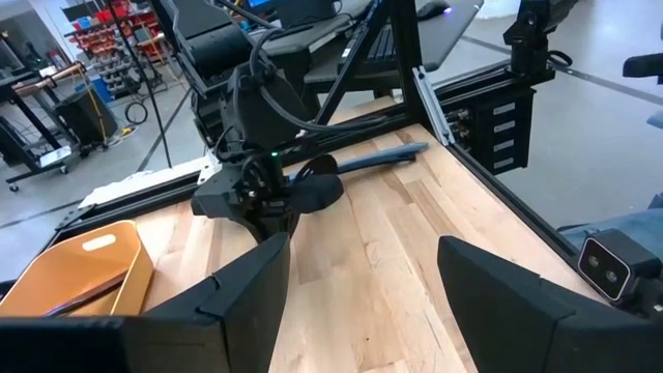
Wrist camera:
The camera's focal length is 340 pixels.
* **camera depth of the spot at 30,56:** 141.5in
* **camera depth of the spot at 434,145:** 23.0in
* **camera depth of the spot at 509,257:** 14.4in
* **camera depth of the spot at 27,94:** 131.4in
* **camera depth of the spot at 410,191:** 19.7in
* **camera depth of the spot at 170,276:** 19.0in
